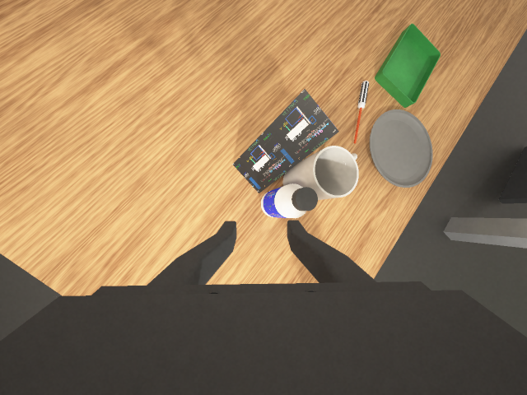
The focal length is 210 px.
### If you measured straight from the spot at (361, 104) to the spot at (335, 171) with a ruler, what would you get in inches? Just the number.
7.9

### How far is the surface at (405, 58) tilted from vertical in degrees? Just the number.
90

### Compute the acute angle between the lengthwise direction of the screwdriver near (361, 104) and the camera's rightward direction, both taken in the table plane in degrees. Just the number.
77

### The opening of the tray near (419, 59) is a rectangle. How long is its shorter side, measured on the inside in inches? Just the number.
4.1

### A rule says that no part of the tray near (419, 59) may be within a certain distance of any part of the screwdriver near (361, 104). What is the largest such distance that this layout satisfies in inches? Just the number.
1.3

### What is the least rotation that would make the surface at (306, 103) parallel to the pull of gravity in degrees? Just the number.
37

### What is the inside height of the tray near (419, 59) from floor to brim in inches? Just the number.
0.8

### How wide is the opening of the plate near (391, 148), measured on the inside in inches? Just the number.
6.6

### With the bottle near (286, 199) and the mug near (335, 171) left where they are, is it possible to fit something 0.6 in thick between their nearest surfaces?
no

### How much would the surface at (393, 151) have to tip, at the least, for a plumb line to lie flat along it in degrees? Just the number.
90

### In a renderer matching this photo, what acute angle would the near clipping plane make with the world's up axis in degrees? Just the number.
74

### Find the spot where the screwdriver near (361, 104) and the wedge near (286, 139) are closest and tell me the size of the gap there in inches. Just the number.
5.3

